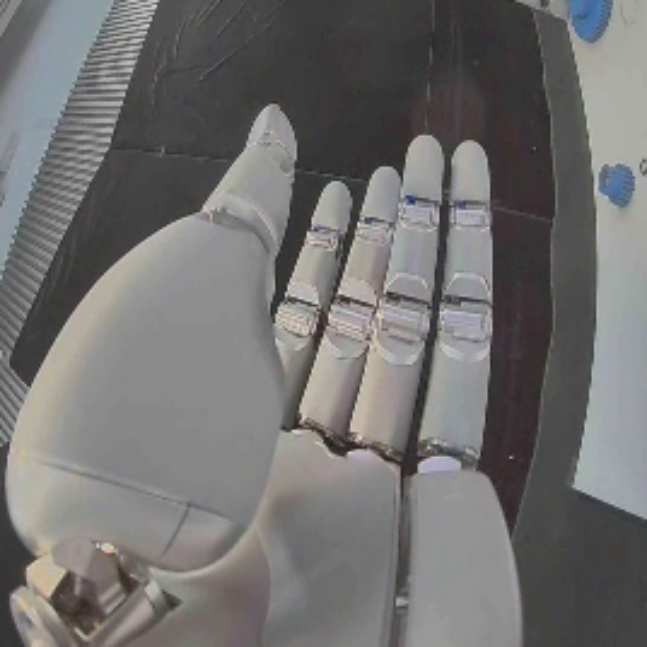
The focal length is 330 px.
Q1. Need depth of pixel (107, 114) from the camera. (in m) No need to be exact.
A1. 0.88 metres.

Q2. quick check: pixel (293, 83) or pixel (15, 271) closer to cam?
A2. Pixel (293, 83).

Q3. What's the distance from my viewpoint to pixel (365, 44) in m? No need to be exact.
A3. 0.74 metres.

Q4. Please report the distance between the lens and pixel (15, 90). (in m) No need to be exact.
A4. 0.93 metres.

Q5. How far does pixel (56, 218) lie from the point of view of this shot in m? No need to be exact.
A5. 0.86 metres.

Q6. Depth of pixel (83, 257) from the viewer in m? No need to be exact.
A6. 0.78 metres.

